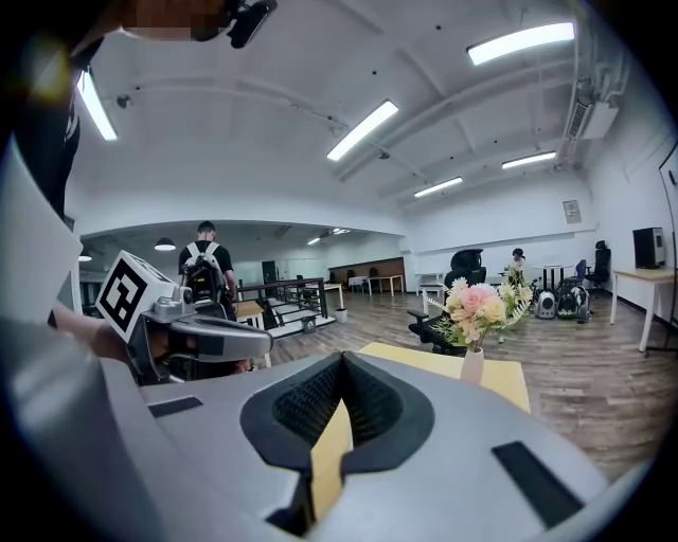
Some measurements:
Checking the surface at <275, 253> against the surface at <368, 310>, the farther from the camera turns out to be the surface at <275, 253>.
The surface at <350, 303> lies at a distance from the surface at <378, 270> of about 2.04 meters.
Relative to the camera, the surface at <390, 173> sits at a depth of 3.67 meters.
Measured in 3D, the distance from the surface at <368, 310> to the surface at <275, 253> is 3.67 meters.
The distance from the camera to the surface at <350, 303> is 5.13 meters.
